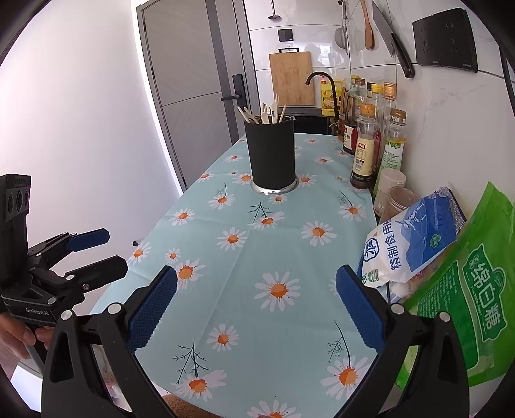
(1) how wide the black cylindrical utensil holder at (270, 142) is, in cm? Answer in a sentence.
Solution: A gripper closing on the black cylindrical utensil holder at (270, 142) needs an opening of about 9.9 cm.
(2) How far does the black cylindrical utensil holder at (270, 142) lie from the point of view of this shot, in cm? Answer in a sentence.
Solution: The depth of the black cylindrical utensil holder at (270, 142) is 37.9 cm.
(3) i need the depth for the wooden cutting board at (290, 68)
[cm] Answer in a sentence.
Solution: The depth of the wooden cutting board at (290, 68) is 94.6 cm.
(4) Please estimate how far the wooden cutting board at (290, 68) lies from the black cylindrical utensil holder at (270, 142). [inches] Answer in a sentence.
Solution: A straight line from the wooden cutting board at (290, 68) to the black cylindrical utensil holder at (270, 142) would be 37.1 in long.
